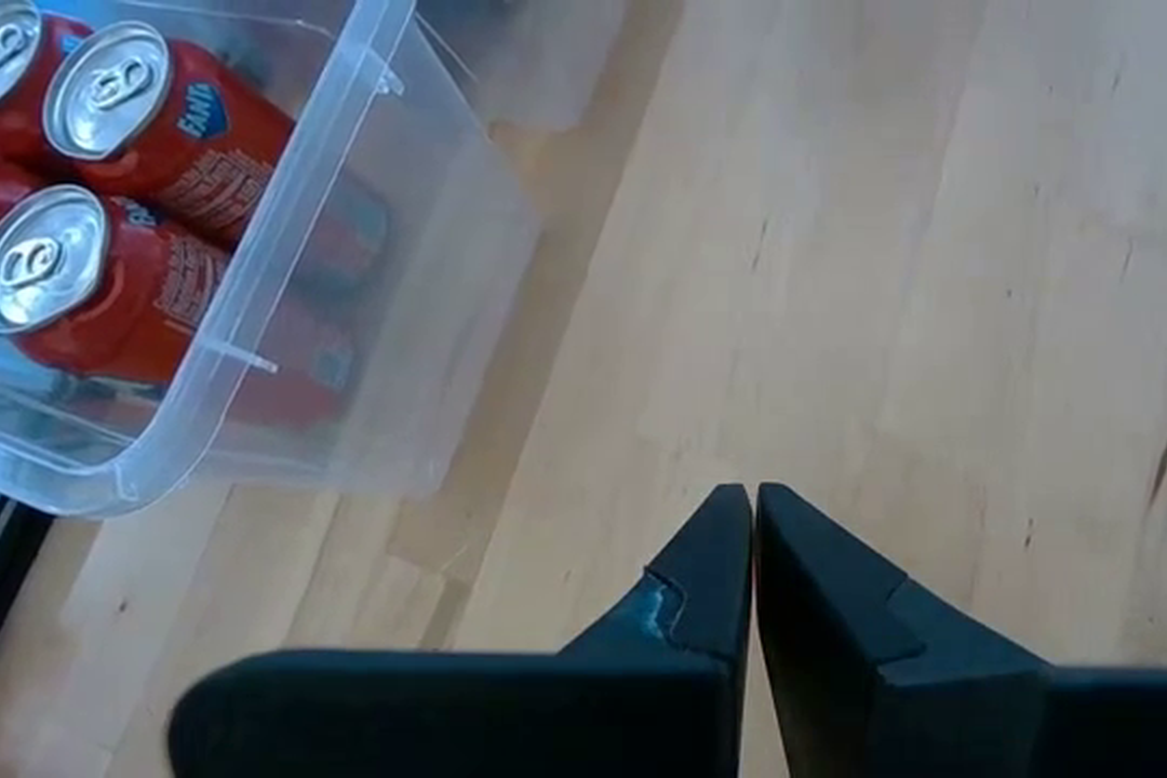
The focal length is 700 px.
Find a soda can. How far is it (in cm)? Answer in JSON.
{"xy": [98, 277], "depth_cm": 22.7}
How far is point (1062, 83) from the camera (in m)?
0.293
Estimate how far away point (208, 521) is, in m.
0.329
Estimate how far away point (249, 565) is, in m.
0.318
